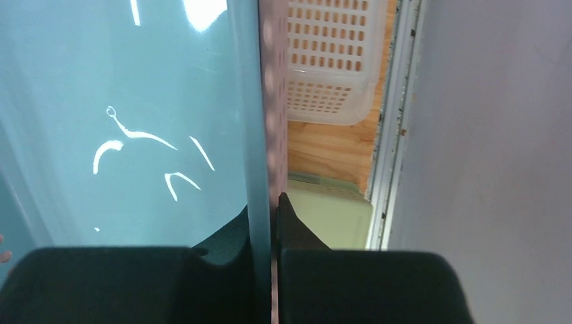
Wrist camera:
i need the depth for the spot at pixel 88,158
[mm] 208
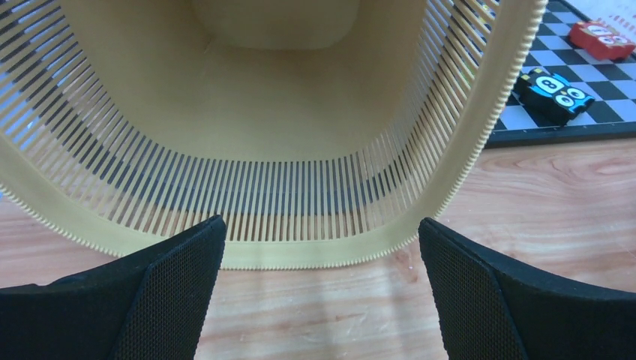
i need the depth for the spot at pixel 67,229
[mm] 201
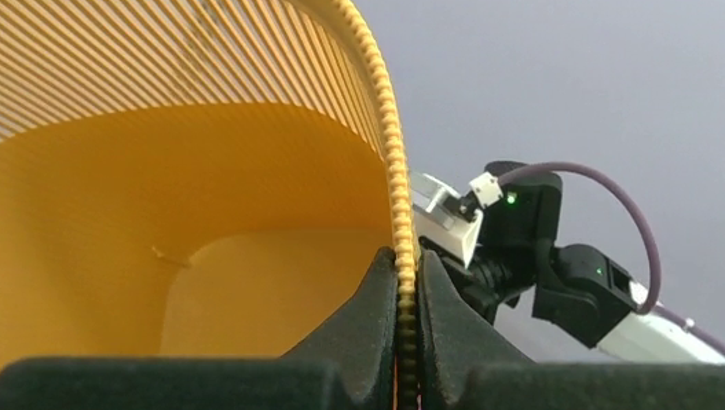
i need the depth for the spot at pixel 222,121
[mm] 222
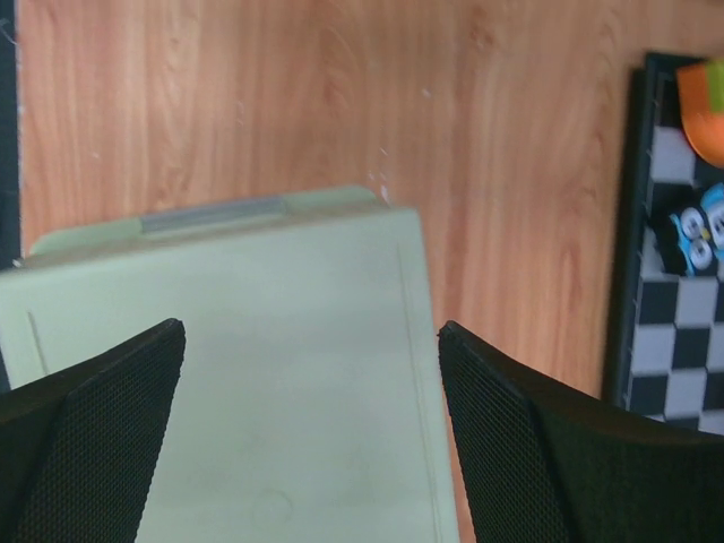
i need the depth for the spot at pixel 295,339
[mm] 224
